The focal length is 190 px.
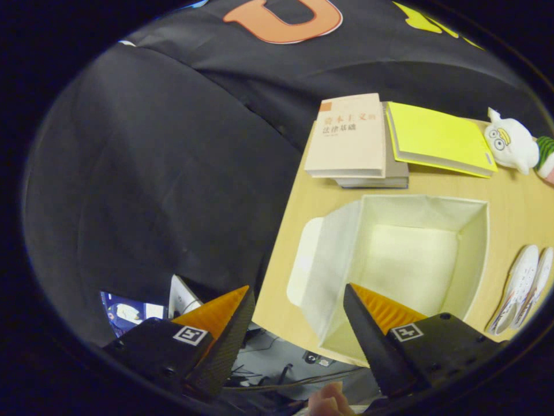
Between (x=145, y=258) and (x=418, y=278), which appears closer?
(x=418, y=278)

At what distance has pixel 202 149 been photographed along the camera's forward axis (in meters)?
0.606

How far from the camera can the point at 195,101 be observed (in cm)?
50.0

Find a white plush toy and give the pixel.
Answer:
(512,147)

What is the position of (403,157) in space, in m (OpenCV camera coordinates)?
(0.235, -0.114, 0.281)

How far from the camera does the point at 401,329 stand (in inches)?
2.29

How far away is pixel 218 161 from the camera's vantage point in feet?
2.170

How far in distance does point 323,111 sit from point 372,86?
0.239 meters

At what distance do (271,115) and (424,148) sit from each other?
1.895 feet

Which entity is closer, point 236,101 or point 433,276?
point 433,276

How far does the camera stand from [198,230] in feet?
2.345

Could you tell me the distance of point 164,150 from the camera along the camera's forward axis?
1.720ft

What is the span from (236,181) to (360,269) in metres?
0.606

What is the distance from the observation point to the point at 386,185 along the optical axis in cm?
34.2

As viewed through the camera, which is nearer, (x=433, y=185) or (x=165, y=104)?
(x=433, y=185)

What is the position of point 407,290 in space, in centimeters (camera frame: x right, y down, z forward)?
(24.2, 18.1, 25.4)

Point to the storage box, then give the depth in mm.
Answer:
[414,254], 273 mm

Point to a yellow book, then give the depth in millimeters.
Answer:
(437, 138), 242 millimeters

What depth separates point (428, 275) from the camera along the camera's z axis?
23.8cm

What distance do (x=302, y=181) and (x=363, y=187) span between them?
0.188m
